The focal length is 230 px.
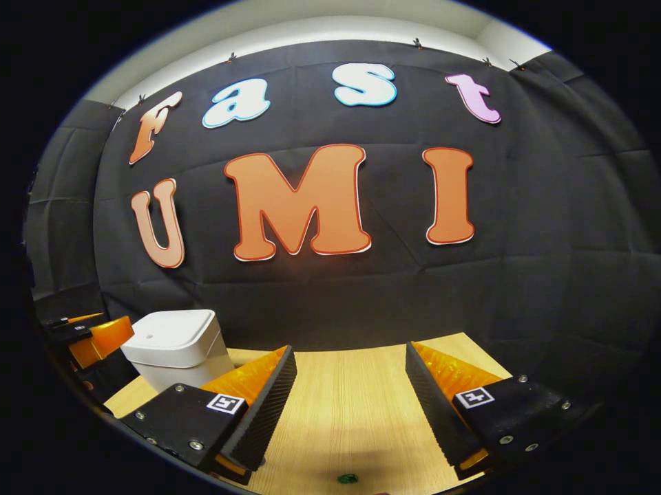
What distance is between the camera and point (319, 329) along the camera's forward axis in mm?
589

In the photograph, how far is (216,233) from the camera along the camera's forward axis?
583mm

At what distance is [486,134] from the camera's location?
494 mm

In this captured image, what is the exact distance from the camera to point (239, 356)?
637mm

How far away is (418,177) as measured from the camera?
52.0cm

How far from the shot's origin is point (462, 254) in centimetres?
54.2

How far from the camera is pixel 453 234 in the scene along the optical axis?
1.751 ft

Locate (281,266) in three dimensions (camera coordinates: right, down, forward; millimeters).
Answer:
(-127, 55, 567)

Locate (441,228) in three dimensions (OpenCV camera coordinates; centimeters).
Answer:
(29.1, -5.9, 53.3)

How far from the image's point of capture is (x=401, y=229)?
538 millimetres

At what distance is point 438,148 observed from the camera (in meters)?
0.505

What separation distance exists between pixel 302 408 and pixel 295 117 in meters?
0.799

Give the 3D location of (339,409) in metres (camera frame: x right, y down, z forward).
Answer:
(0.012, 0.356, 0.321)

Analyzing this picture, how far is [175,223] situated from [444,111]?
0.916 metres

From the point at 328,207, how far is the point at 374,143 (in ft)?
0.760

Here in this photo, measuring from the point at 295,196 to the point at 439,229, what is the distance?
0.384 metres

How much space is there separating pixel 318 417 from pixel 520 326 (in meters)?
0.757

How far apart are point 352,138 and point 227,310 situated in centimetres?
66.9
